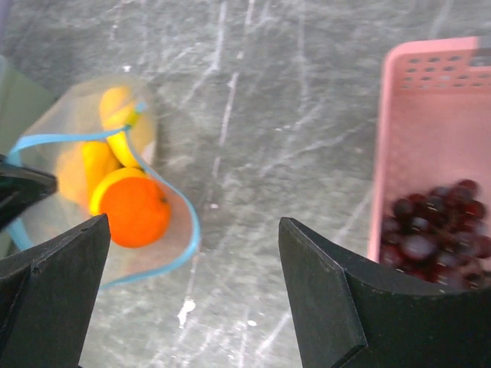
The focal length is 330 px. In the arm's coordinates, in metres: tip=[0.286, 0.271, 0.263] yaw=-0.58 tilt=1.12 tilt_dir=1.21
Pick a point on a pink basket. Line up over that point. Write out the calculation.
Pink basket: pixel (453, 103)
Spot straight below the gripper: (294, 241)
Error right in the image ≈ 0.164 m
Error up in the image ≈ 0.134 m
Image right, in the arm's axes = (cos(yaw), sin(yaw)) = (cos(-0.58), sin(-0.58)) = (0.836, -0.548)
Image up, in the arm's axes = (-sin(yaw), cos(yaw)) = (0.548, 0.836)
Move = error right × image right + error up × image up = 0.164 × (0.836, -0.548) + 0.134 × (0.548, 0.836) = (0.211, 0.022) m
Goal = tip + move = (0.286, 0.271) + (0.211, 0.022) = (0.497, 0.293) m
Distance to move = √(0.211² + 0.022²) = 0.212 m
Lined up to begin with (within 0.02 m)? 0.212 ≥ 0.02, so no
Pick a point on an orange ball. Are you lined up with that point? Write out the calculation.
Orange ball: pixel (134, 205)
Spot straight below the gripper: (294, 241)
Error right in the image ≈ -0.139 m
Error up in the image ≈ 0.035 m
Image right, in the arm's axes = (cos(yaw), sin(yaw)) = (cos(-0.58), sin(-0.58)) = (0.836, -0.548)
Image up, in the arm's axes = (-sin(yaw), cos(yaw)) = (0.548, 0.836)
Move = error right × image right + error up × image up = -0.139 × (0.836, -0.548) + 0.035 × (0.548, 0.836) = (-0.097, 0.105) m
Goal = tip + move = (0.286, 0.271) + (-0.097, 0.105) = (0.189, 0.376) m
Distance to move = √((-0.097)² + 0.105²) = 0.143 m
Lined up (within 0.02 m)? 0.143 ≥ 0.02, so no
